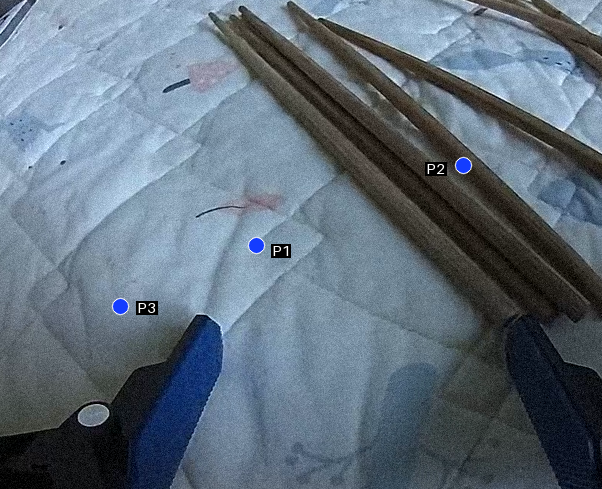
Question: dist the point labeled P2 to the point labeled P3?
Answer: 126 mm

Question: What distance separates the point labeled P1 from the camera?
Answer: 147 mm

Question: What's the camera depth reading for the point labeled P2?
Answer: 152 mm

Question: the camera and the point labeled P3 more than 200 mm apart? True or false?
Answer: false

